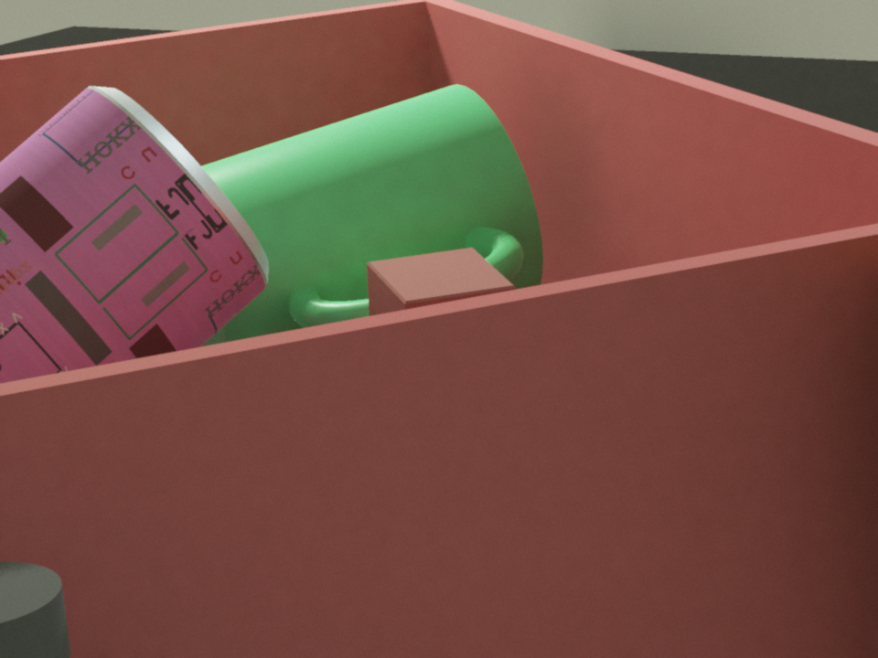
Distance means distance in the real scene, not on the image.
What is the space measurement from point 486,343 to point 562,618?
0.215 feet

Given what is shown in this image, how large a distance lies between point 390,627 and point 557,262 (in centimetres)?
32.8

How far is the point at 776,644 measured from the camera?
1.758 ft

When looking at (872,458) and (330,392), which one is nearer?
(330,392)

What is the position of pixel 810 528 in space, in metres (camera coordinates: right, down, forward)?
(0.083, 0.044, 0.532)

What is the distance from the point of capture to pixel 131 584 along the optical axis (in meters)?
0.48

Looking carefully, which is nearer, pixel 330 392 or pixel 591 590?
pixel 330 392

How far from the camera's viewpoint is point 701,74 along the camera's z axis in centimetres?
543.3

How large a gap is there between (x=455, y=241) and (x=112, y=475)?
288mm

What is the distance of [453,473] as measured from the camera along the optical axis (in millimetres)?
496

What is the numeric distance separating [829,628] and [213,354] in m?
0.16

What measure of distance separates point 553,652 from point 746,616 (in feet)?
0.15

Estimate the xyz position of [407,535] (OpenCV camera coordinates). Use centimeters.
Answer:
(-0.7, 4.3, 49.5)

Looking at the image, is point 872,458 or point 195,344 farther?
point 195,344

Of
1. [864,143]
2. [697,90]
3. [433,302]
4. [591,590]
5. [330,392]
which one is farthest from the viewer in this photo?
[697,90]

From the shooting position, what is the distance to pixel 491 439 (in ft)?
1.63

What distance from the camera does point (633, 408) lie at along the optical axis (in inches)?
19.99

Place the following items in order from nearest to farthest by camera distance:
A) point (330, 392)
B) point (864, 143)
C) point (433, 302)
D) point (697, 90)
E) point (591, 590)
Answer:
point (330, 392)
point (591, 590)
point (864, 143)
point (433, 302)
point (697, 90)

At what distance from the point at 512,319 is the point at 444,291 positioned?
15.7 cm

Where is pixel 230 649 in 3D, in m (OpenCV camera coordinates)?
(-0.042, 0.065, 0.487)

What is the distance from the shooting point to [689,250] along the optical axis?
0.71m

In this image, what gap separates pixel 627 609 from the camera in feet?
1.70

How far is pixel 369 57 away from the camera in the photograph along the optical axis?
2.903 ft
